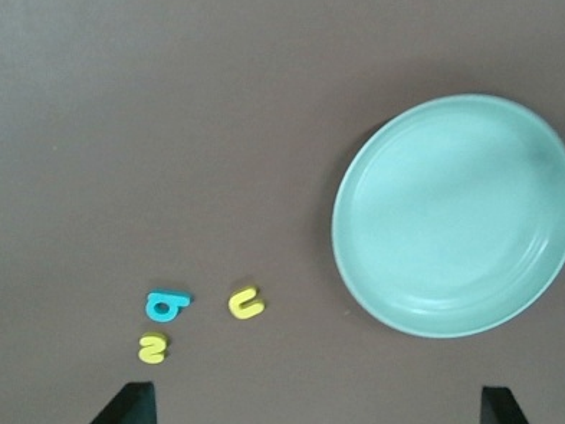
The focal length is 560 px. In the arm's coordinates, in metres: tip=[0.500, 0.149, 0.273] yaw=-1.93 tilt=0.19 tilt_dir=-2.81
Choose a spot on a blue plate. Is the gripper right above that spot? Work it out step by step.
Blue plate: at (457, 207)
Going straight down, the gripper lands at: (298, 182)
Offset right in the image ~ 0.128 m
Offset up in the image ~ -0.027 m
Image right, in the arm's axes = (cos(yaw), sin(yaw)) = (cos(-1.93), sin(-1.93)) = (-0.352, -0.936)
Image up, in the arm's axes = (-sin(yaw), cos(yaw)) = (0.936, -0.352)
Move = offset right * image right + offset up * image up = 0.128 * (-0.352, -0.936) + (-0.027) * (0.936, -0.352) = (-0.070, -0.110) m
Goal = tip + move = (0.500, 0.149) + (-0.070, -0.110) = (0.430, 0.039) m
Length of the move = sqrt((-0.070)**2 + (-0.110)**2) = 0.130 m
Lined up (within 0.02 m)? 0.130 >= 0.02, so no
